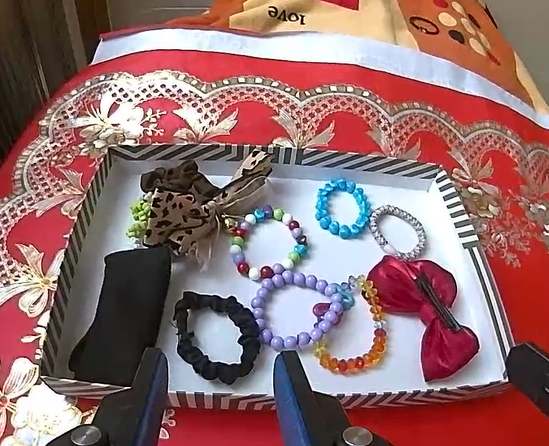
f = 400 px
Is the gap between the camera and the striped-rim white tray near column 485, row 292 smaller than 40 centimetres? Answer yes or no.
yes
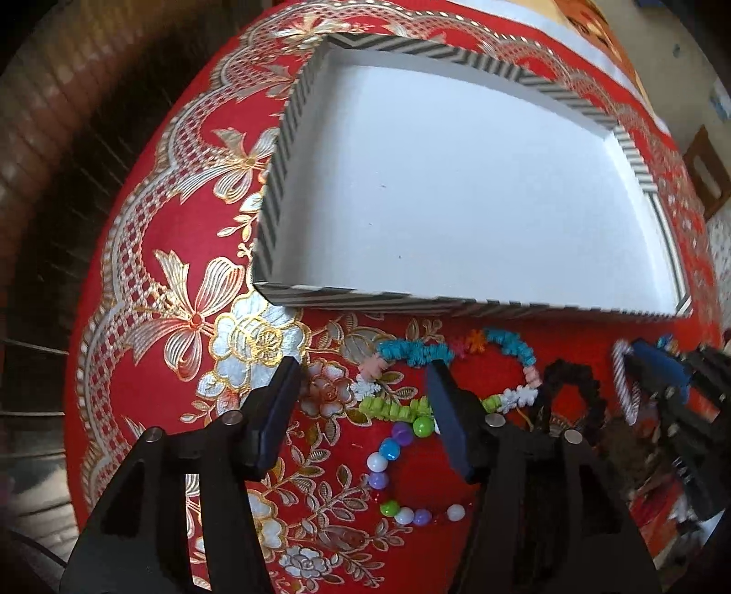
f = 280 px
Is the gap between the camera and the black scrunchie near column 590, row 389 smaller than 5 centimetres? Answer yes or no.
no
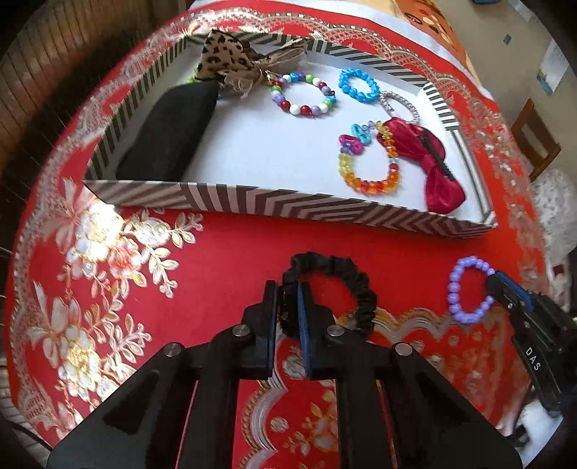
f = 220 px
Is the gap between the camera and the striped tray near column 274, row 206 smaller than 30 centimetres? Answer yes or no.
yes
